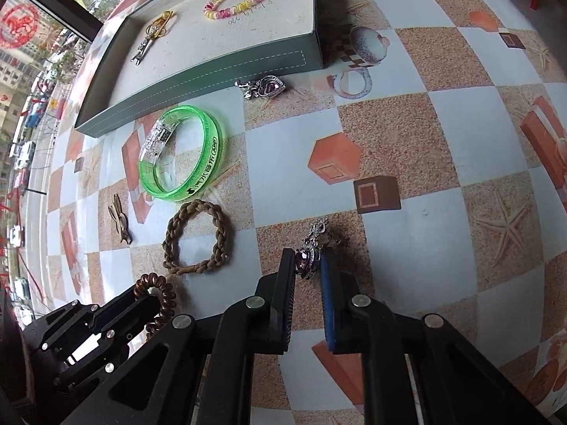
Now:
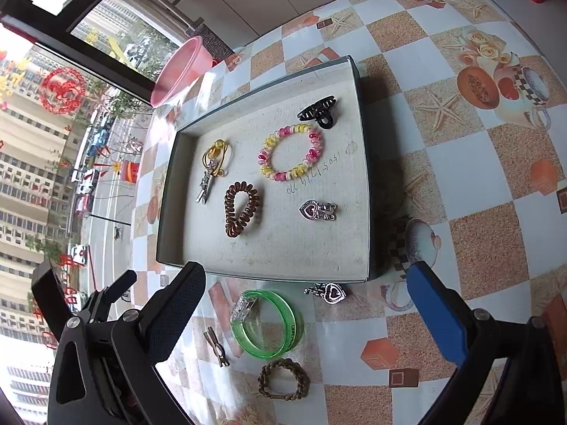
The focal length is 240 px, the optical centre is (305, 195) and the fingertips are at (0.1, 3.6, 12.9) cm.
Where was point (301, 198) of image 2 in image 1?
[242, 24]
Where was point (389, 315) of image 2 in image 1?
[341, 104]
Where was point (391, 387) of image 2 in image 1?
[362, 213]
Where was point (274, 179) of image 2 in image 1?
[216, 18]
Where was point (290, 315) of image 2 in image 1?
[211, 124]
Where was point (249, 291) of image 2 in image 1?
[165, 114]
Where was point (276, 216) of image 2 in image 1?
[213, 42]
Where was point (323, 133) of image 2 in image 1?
out of view
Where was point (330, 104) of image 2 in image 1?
out of view
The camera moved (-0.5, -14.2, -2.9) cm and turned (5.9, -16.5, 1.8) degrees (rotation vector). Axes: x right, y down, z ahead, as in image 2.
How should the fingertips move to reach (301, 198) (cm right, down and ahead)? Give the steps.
Same point in image 1: (242, 24)
Lens distortion: too large to triangulate
Depth ≈ 23.2 cm
Right of the camera = (x − centre x) × depth / focal length = (301 − 305) × 23.2 / 240 = -0.4 cm
Down from the camera = (y − centre y) × depth / focal length = (198 − 195) × 23.2 / 240 = 0.3 cm
Offset = (right, down, depth) − fingertips = (-0.4, 0.3, 23.2) − (0.1, 3.6, 12.9) = (-0.5, -3.3, 10.3) cm
Would closing now pinch that exact spot? no
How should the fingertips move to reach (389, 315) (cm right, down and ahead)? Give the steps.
Same point in image 1: (341, 104)
Lens distortion: too large to triangulate
Depth ≈ 16.9 cm
Right of the camera ≈ 6.8 cm
Down from the camera ≈ 9.7 cm
Offset = (right, down, depth) − fingertips = (6.8, 9.7, 16.9) − (0.1, 3.6, 12.9) = (6.7, 6.1, 4.0) cm
Would closing now pinch that exact spot? no
